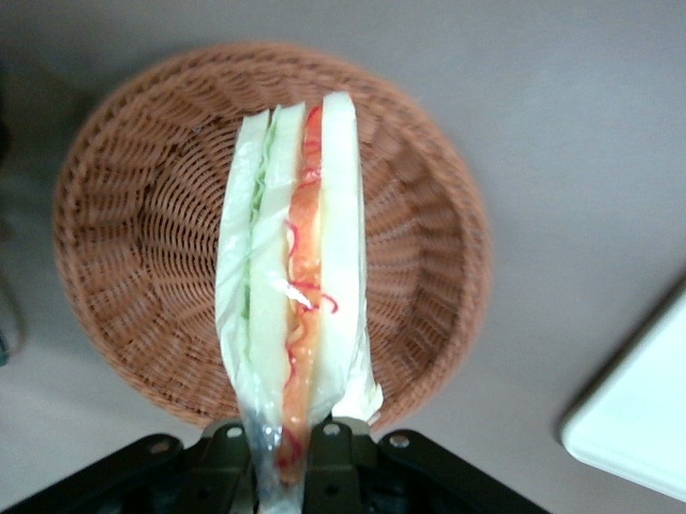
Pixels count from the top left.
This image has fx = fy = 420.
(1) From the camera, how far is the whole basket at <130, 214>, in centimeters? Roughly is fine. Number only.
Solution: 31
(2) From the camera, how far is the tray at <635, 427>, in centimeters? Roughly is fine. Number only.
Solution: 38
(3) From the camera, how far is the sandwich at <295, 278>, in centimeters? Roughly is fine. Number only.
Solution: 13
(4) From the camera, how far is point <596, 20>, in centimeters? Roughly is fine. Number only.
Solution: 26
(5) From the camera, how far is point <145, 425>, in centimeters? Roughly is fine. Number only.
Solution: 42
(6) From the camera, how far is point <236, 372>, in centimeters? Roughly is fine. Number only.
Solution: 13
